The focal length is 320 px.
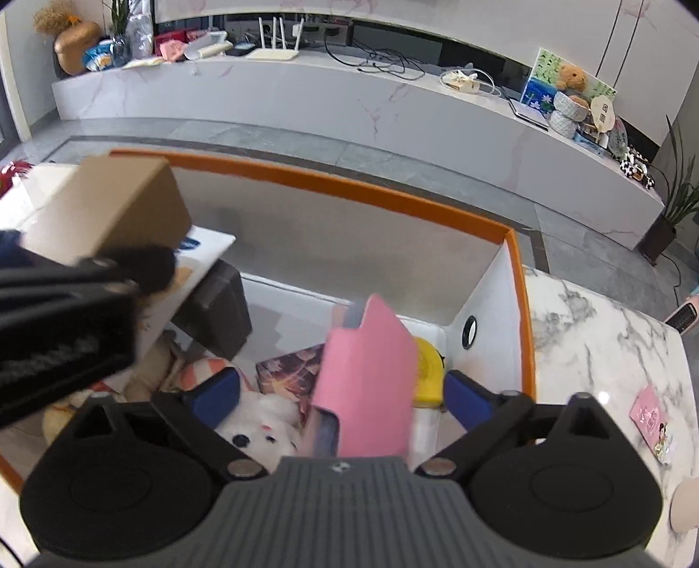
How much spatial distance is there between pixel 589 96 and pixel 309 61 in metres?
1.132

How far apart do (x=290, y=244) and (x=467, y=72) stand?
130.5 centimetres

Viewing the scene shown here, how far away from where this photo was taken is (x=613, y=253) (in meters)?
1.098

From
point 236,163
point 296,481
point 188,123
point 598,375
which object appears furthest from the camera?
point 188,123

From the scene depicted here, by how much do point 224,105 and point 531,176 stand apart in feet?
4.249

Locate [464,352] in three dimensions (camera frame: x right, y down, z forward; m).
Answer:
(0.079, 0.046, 0.213)

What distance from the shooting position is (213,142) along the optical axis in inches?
46.14

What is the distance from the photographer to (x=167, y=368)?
175 millimetres

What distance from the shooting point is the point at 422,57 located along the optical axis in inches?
44.71

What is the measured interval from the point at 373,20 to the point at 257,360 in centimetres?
139.1

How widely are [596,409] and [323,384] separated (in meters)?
0.096

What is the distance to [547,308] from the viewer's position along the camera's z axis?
0.301 meters

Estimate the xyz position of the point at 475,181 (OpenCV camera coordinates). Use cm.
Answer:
(49.9, -40.6, 120.3)

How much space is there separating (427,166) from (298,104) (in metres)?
0.562

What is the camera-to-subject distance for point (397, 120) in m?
1.113

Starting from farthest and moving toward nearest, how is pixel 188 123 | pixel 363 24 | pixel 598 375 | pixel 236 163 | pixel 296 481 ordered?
pixel 188 123, pixel 363 24, pixel 598 375, pixel 236 163, pixel 296 481

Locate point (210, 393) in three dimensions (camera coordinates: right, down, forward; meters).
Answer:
(-0.047, 0.036, 0.100)

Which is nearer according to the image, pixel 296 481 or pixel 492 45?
pixel 296 481

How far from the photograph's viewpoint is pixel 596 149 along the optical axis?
3.223ft

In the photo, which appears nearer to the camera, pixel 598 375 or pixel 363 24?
pixel 598 375

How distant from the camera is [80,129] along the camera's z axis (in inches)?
50.48

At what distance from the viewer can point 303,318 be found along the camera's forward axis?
256 mm

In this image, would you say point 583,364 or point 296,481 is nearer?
point 296,481
